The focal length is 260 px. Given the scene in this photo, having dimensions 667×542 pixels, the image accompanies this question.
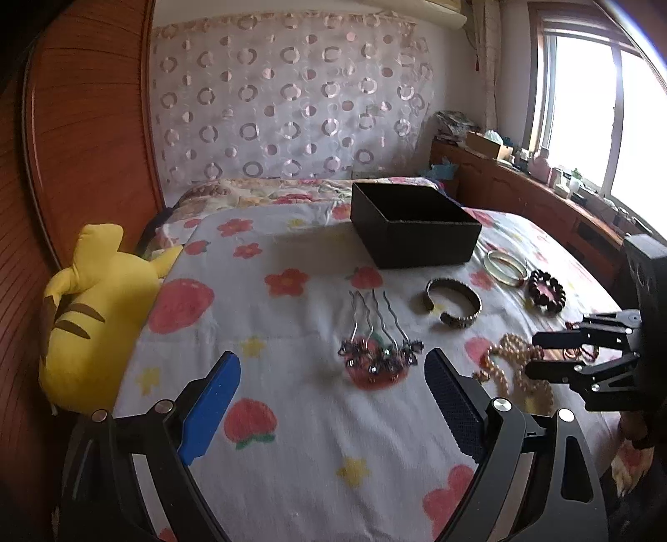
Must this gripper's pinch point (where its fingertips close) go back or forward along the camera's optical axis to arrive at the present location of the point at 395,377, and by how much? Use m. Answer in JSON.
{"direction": "forward", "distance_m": 0.041}

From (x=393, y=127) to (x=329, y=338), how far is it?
7.150 ft

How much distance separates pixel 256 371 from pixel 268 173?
2043 millimetres

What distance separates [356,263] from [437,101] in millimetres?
2338

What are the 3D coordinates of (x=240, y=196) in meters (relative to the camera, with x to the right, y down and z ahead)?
(-0.426, -0.401, 1.078)

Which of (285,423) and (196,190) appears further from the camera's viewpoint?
(196,190)

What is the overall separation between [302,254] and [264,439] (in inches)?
8.08

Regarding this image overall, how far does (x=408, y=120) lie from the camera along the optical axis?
5.880 ft

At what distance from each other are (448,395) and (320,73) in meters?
2.148

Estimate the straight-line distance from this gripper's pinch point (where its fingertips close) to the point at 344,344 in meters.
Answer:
0.046

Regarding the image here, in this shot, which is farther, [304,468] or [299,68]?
[299,68]

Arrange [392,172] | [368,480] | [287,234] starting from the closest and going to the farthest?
[368,480]
[287,234]
[392,172]

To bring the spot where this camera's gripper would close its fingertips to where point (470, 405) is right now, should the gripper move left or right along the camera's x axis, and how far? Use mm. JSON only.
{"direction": "right", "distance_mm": 46}

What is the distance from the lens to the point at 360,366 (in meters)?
0.170

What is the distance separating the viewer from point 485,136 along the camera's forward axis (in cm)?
143.7

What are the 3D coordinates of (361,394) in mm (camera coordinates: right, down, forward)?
(19, 75, 162)

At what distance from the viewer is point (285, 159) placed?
186.6 centimetres

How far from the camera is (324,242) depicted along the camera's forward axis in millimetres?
312

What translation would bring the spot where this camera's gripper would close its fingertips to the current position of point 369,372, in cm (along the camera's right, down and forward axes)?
(2.7, 2.9, 4.4)

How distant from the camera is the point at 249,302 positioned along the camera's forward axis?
22.6cm

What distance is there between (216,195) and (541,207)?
5.811ft

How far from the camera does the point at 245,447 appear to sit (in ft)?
0.415

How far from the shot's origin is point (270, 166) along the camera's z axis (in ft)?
6.156

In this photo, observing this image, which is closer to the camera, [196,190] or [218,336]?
[218,336]

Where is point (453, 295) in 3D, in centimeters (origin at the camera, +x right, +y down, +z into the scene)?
(12.4, 1.2, 24.4)

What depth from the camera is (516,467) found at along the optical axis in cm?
3.9

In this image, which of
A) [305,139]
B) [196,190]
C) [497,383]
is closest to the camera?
[497,383]
